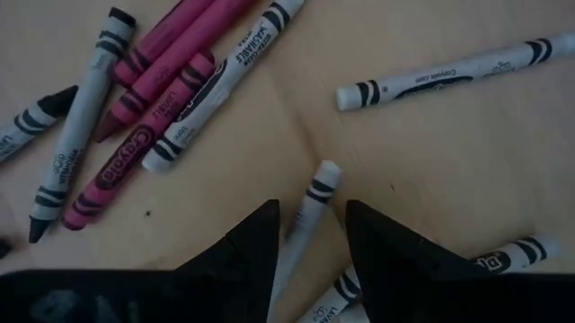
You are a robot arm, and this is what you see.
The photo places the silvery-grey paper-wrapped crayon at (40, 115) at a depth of 10.4 cm.
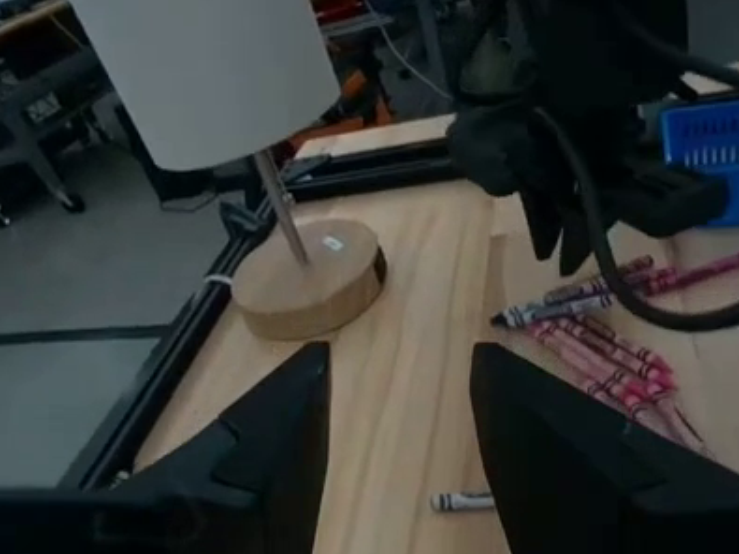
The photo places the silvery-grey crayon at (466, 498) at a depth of 34.1 cm.
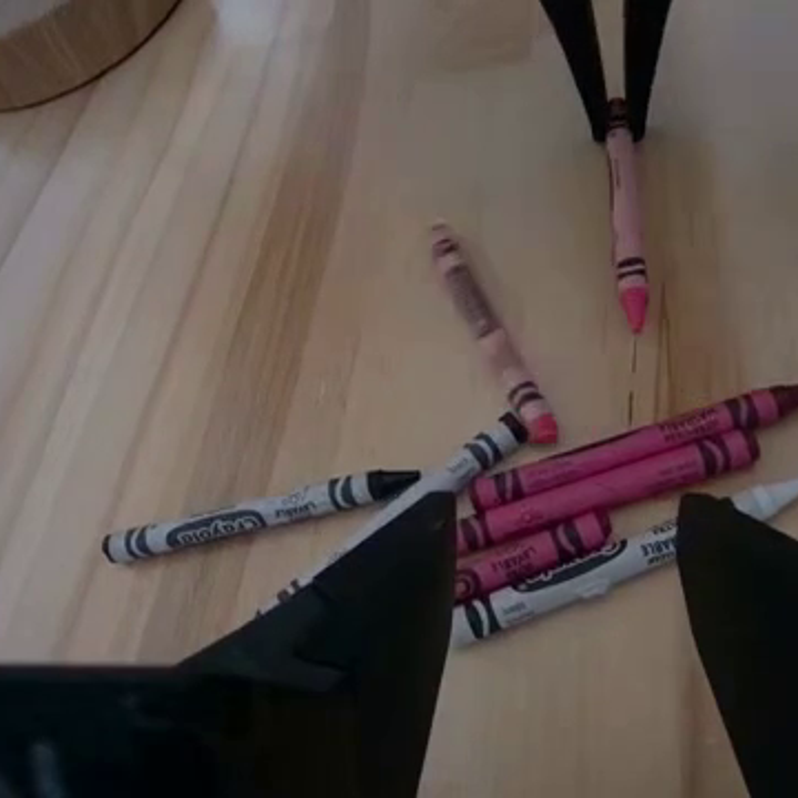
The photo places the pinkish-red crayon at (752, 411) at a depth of 17.5 cm.
